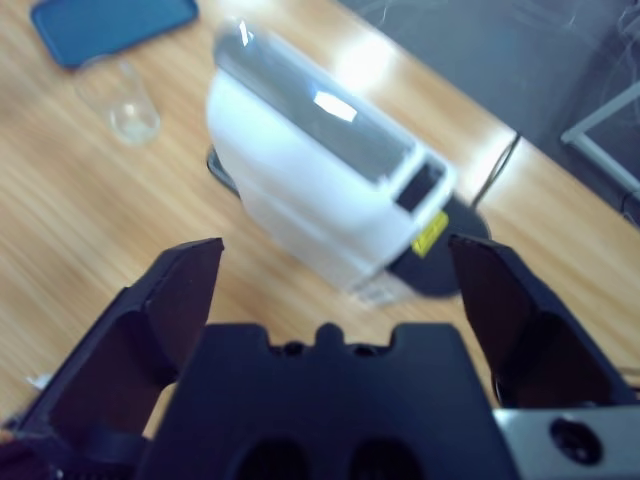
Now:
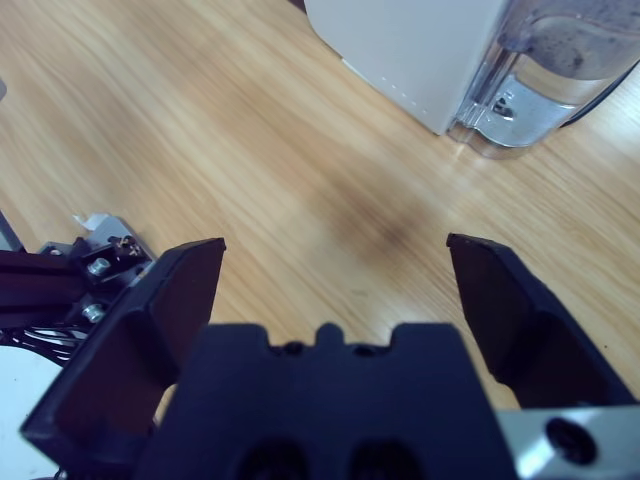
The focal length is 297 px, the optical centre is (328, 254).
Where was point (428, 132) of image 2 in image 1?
[331, 288]
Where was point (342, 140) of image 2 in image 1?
[272, 296]
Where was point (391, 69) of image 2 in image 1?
[305, 257]
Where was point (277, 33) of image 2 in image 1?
[216, 212]
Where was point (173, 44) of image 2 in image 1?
[122, 214]
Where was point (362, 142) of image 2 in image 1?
[287, 297]
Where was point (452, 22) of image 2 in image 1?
[341, 267]
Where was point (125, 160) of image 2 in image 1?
[77, 319]
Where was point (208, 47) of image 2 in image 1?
[156, 219]
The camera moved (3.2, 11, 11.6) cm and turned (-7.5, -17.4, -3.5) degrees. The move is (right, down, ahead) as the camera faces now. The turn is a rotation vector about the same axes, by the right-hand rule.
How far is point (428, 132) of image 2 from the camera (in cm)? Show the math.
Same point in image 1: (331, 288)
Lens distortion: small
Corrected for the turn = (331, 288) rotated by (7.5, 17.4, 3.5) degrees = (423, 252)
Shift in y = 252 - 132 = 120 px
Pixels from centre = 252 - 254 = -2 px
Depth = (focal length * move down - pixels from centre * move ahead) / shift = (297 * 11 - (-2) * 11.6) / 120 = (3267 - (-23.2)) / 120 = 3290.2 / 120 = 27.4 cm
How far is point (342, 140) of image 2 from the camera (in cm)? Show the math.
Same point in image 1: (272, 296)
Lens distortion: small
Corrected for the turn = (272, 296) rotated by (7.5, 17.4, 3.5) degrees = (362, 256)
Shift in y = 256 - 140 = 116 px
Pixels from centre = 256 - 254 = 2 px
Depth = (focal length * move down - pixels from centre * move ahead) / shift = (297 * 11 - 2 * 11.6) / 116 = (3267 - 23.2) / 116 = 3243.8 / 116 = 28.0 cm
